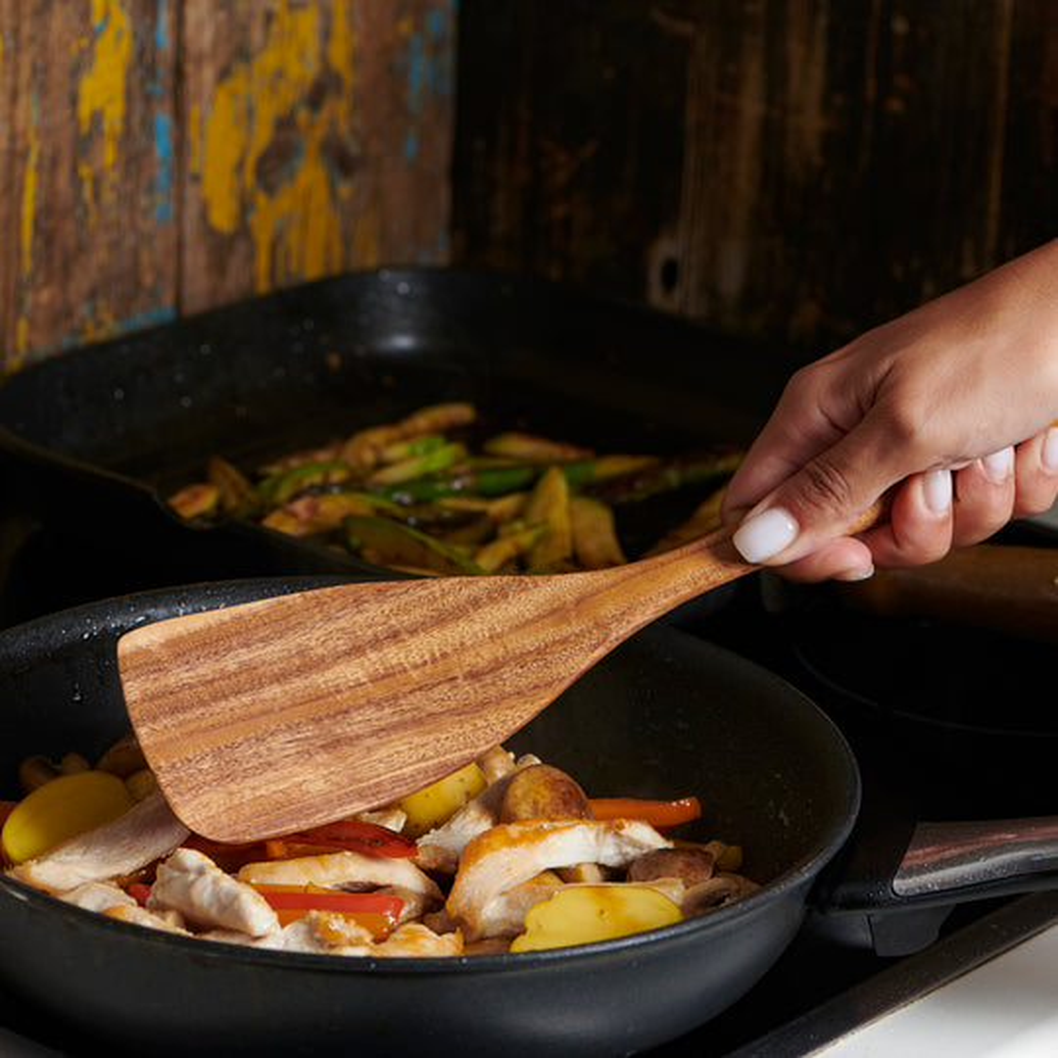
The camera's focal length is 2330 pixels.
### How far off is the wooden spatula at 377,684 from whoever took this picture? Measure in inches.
About 29.0 in.

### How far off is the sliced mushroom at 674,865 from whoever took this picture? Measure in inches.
About 27.8 in.

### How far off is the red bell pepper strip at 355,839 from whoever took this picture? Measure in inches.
About 28.6 in.

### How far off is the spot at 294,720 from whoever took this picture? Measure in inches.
About 28.5 in.

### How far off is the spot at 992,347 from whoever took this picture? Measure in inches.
About 30.0 in.

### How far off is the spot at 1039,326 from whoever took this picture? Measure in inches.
About 30.0 in.

